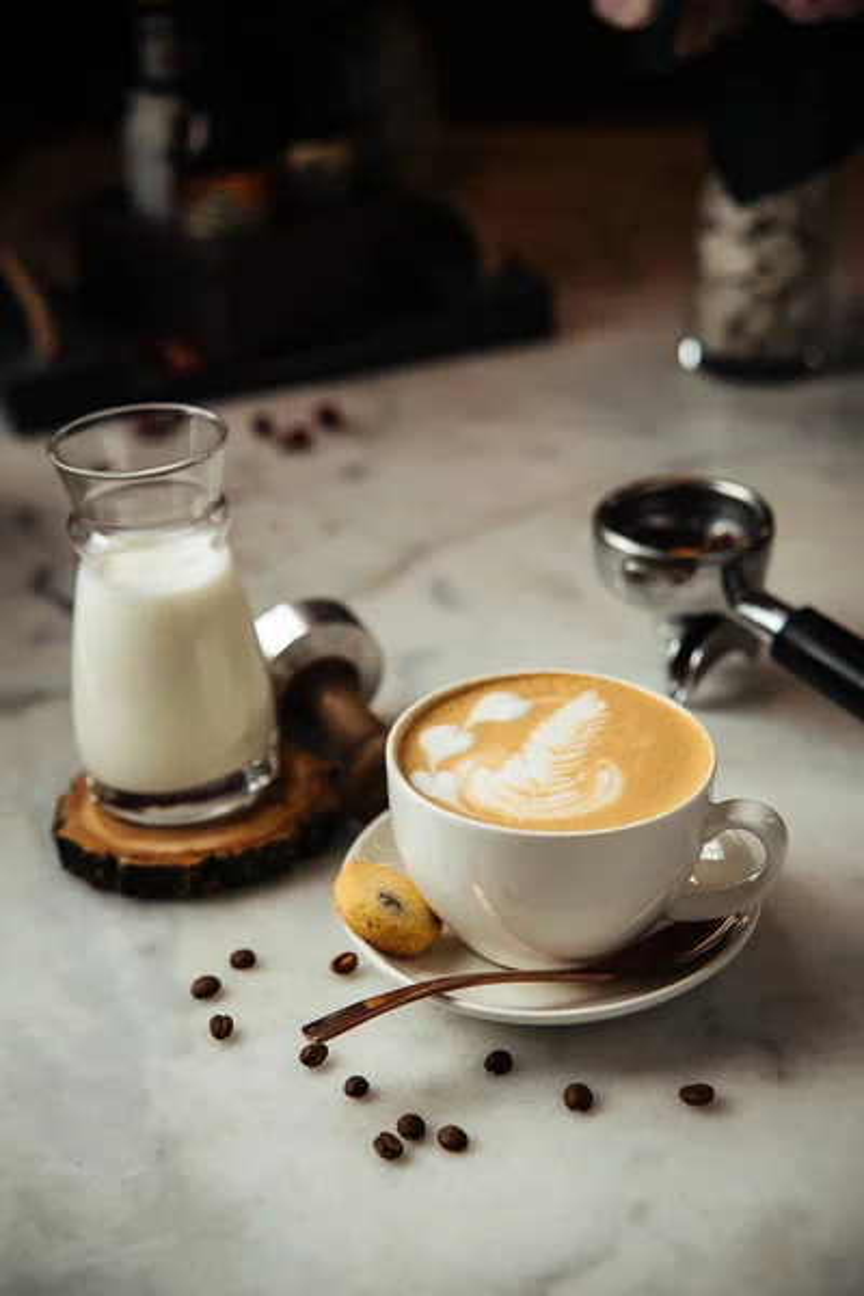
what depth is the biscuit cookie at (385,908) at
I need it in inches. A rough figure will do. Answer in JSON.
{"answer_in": 32}
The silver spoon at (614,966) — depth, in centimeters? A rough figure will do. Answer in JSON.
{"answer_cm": 79}
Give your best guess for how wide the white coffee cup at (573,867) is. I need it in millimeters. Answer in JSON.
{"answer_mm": 89}
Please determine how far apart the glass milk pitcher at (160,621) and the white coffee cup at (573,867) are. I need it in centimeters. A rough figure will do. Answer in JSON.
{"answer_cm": 18}
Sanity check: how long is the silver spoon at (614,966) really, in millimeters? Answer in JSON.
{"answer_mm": 141}
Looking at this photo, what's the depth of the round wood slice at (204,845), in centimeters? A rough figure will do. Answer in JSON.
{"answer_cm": 88}
